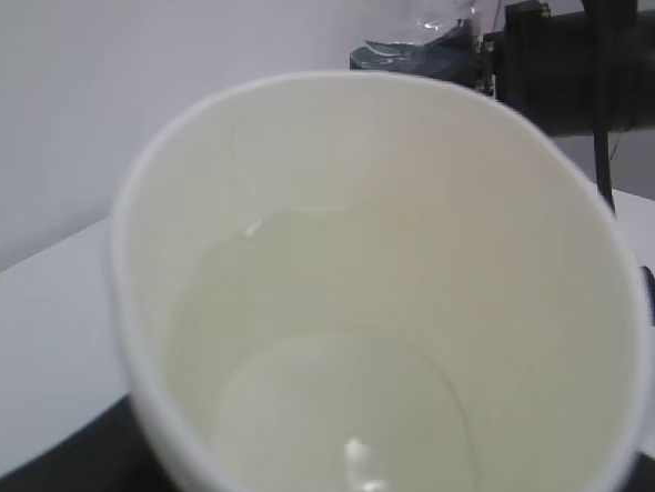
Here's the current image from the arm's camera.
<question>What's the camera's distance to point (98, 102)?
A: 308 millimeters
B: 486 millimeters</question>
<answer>B: 486 millimeters</answer>
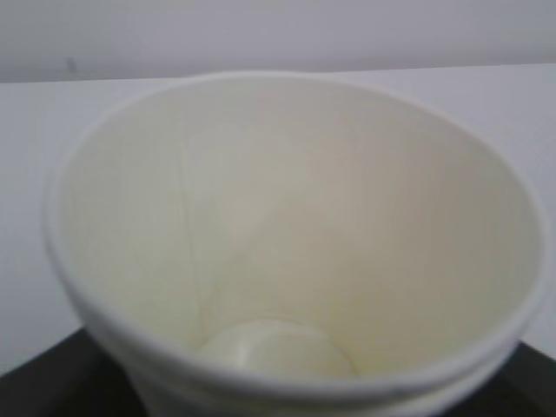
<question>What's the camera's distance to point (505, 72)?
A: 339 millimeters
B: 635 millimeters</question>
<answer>A: 339 millimeters</answer>
